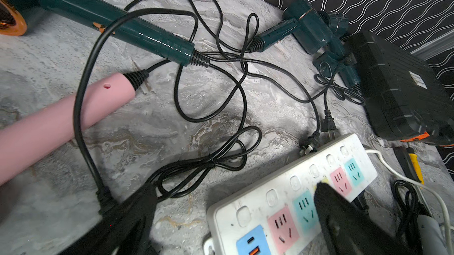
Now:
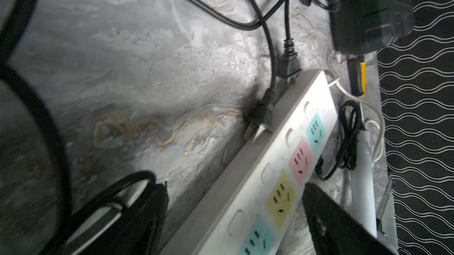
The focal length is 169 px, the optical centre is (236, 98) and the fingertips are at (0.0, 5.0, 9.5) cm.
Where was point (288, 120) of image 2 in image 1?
[327, 148]
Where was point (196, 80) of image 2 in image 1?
[276, 115]
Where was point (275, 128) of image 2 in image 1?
[318, 150]
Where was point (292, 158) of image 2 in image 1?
[333, 174]
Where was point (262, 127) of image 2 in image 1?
[311, 147]
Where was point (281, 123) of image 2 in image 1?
[322, 149]
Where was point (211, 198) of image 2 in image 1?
[277, 171]
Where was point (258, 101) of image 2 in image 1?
[308, 137]
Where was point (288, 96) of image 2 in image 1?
[329, 142]
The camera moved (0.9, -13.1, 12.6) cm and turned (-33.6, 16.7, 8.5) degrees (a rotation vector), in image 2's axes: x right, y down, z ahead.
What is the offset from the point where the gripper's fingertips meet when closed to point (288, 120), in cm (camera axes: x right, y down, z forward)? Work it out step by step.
Same point in image 1: (327, 148)
Lens distortion: small
Without the rotation = (327, 148) rotated by (33.6, -16.7, -8.5) degrees = (270, 36)
Disparity in y = 36 - 120 = -84 px
Pixels from centre = 36 - 98 = -62 px
Depth = (focal length · move down - pixels from centre · move ahead) / disparity = (169 · (-13.1) - (-62) · 12.6) / (-84) = (-2213.9 - (-781.2)) / (-84) = -1432.7 / (-84) = 17.1 cm
Right of the camera ≈ 5.2 cm
Down from the camera ≈ 2.0 cm
Offset = (right, down, depth) - fingertips = (5.2, 2.0, 17.1) - (0.0, 5.0, 9.5) = (5.2, -3.0, 7.6) cm
Would closing now pinch that exact spot? no
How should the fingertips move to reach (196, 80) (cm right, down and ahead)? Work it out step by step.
Same point in image 1: (276, 115)
Lens distortion: small
Without the rotation = (276, 115) rotated by (33.6, -16.7, -8.5) degrees = (221, 6)
Disparity in y = 6 - 80 = -74 px
Pixels from centre = 6 - 98 = -92 px
Depth = (focal length · move down - pixels from centre · move ahead) / disparity = (169 · (-13.1) - (-92) · 12.6) / (-74) = (-2213.9 - (-1159.2)) / (-74) = -1054.7 / (-74) = 14.3 cm
Right of the camera = (x - centre x) · depth / focal length = (196 - 236) · 14.3 / 169 = -3.4 cm
Down from the camera = (y - centre y) · depth / focal length = (80 - 98) · 14.3 / 169 = -1.5 cm
Offset = (right, down, depth) - fingertips = (-3.4, -1.5, 14.3) - (0.0, 5.0, 9.5) = (-3.4, -6.5, 4.8) cm
Would closing now pinch that exact spot? no
